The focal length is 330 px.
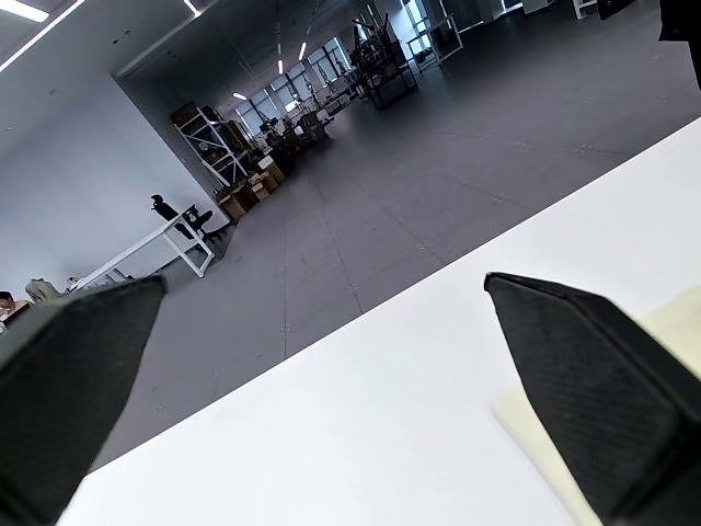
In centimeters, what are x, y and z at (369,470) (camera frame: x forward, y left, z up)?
(32.6, -1.8, -18.8)

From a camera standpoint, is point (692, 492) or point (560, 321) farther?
point (560, 321)

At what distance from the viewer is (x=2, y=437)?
45 mm

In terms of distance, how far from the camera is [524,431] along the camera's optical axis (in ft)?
0.908

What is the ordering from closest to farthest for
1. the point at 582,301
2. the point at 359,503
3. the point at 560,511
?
the point at 582,301 < the point at 560,511 < the point at 359,503

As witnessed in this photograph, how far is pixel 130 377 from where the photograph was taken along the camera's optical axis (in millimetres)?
80

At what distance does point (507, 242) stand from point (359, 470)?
1.193 ft

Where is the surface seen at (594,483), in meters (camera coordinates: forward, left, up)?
(0.060, -0.044, -0.037)

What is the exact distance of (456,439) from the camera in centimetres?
30.3

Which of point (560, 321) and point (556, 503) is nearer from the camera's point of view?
point (560, 321)

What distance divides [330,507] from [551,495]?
194mm

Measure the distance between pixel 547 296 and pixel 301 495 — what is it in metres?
0.367

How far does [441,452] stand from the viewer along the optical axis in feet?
0.988

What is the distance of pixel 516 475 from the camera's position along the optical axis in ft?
0.834

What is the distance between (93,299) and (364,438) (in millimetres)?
345

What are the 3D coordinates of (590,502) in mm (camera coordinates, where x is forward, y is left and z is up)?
(61, -44, -41)

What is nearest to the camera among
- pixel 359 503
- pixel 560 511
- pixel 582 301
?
pixel 582 301

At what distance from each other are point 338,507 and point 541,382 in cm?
31.0

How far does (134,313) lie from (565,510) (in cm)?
28.3

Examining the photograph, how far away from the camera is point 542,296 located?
0.236ft

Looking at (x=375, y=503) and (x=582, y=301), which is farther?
(x=375, y=503)

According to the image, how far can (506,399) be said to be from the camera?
12.06 inches

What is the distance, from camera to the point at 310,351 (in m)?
0.555
